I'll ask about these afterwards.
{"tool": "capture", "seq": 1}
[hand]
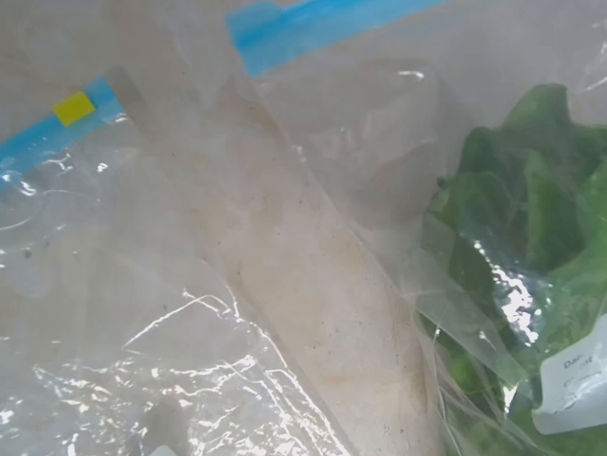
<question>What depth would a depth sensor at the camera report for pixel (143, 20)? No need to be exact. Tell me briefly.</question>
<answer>Close to 195 millimeters.</answer>
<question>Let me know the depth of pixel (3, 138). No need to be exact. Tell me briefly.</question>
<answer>Maybe 185 millimeters.</answer>
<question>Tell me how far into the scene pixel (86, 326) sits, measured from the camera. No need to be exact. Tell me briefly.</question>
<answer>Pixel (86, 326) sits about 190 millimeters away.</answer>
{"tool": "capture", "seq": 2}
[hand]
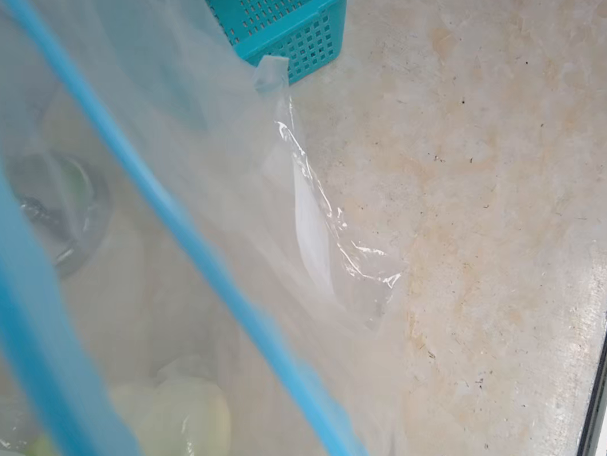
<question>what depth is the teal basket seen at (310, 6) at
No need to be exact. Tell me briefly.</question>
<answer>About 379 millimeters from the camera.</answer>
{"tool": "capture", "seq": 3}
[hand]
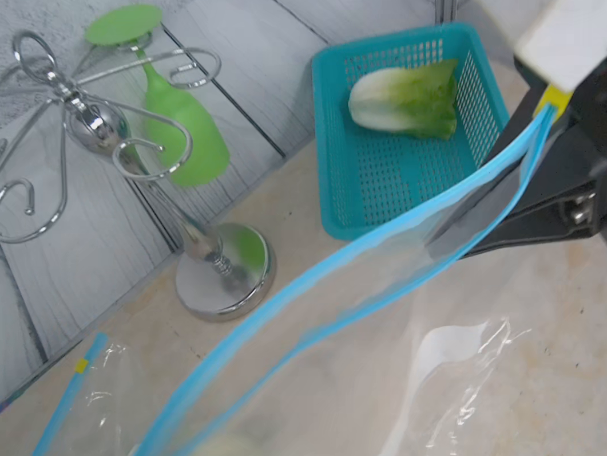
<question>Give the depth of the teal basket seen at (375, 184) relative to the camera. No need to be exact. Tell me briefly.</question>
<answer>It's 588 millimeters away.</answer>
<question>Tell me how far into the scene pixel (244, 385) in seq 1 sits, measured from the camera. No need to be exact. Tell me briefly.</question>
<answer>Close to 202 millimeters.</answer>
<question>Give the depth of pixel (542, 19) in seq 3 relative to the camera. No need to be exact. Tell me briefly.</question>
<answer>About 77 millimeters.</answer>
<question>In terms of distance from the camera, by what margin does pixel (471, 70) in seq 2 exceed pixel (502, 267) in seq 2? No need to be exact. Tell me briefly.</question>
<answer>About 67 millimeters.</answer>
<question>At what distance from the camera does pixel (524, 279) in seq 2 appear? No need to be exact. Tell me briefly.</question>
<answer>I'd say 336 millimeters.</answer>
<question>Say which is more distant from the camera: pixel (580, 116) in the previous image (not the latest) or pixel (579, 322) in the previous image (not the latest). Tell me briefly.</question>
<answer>Pixel (580, 116) in the previous image (not the latest).</answer>
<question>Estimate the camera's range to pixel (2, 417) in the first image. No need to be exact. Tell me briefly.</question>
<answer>About 183 millimeters.</answer>
